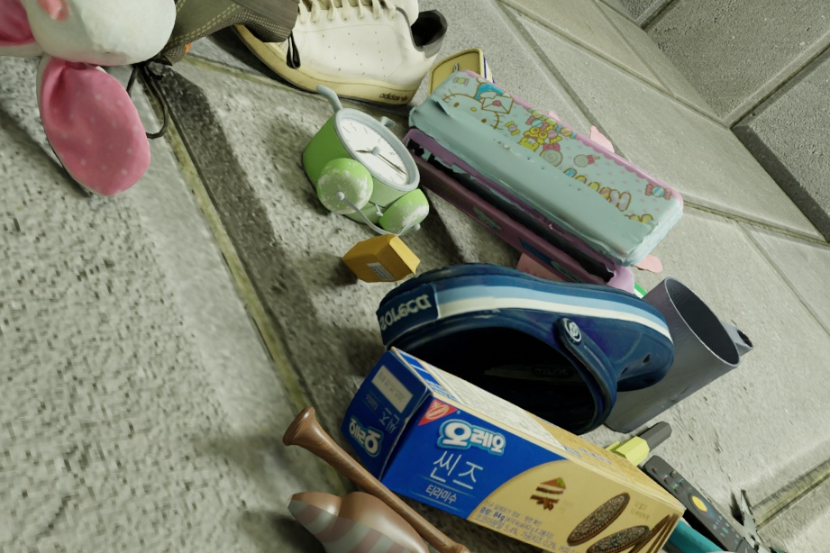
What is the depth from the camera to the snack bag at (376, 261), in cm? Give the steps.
Edges: (341, 258), (419, 258)
Actual size parallel to the image plane ≈ 4.7 cm
Size in the image = 419 − 341 = 78 px
Focal length ≈ 830 px
Distance from the camera = focal length × actual size ÷ size in the image = 830 × 4.7 ÷ 78 = 50.0 cm
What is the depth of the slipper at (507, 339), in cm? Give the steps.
Edges: (415, 277), (652, 386)
Actual size parallel to the image plane ≈ 16.5 cm
Size in the image = √((652 − 415)² + (386 − 277)²) = 261 px
Distance from the camera = focal length × actual size ÷ size in the image = 830 × 16.5 ÷ 261 = 52.5 cm
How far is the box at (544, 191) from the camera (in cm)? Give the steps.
Edges: (430, 90), (650, 253)
Actual size parallel to the image plane ≈ 21.0 cm
Size in the image = √((650 − 430)² + (253 − 90)²) = 274 px
Distance from the camera = focal length × actual size ÷ size in the image = 830 × 21.0 ÷ 274 = 63.6 cm
